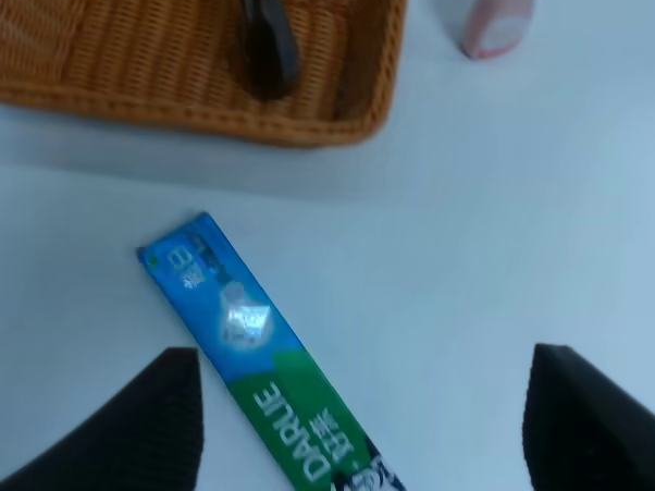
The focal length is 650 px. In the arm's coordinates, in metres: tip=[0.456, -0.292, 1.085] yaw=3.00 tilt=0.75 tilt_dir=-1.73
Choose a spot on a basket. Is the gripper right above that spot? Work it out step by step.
Basket: at (359, 121)
Where the gripper would land: (343, 460)
Offset right in the image ≈ 0.011 m
Offset up in the image ≈ 0.210 m
Image right, in the arm's axes = (cos(yaw), sin(yaw)) = (cos(3.00), sin(3.00)) = (-0.990, 0.141)
Image up, in the arm's axes = (-sin(yaw), cos(yaw)) = (-0.141, -0.990)
Move = offset right × image right + offset up × image up = 0.011 × (-0.990, 0.141) + 0.210 × (-0.141, -0.990) = (-0.040, -0.206) m
Goal = tip + move = (0.456, -0.292) + (-0.040, -0.206) = (0.416, -0.498) m
Distance to move = √((-0.040)² + (-0.206)²) = 0.210 m
Lined up (within 0.02 m)? 0.210 ≥ 0.02, so no
